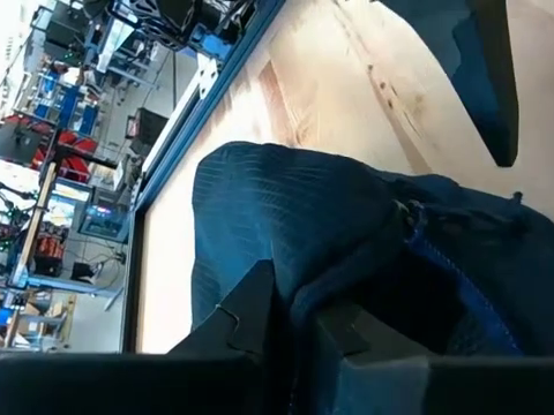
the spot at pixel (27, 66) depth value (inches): 163.4
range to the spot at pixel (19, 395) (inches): 1.3
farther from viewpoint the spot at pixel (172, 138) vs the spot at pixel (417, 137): spot at pixel (172, 138)
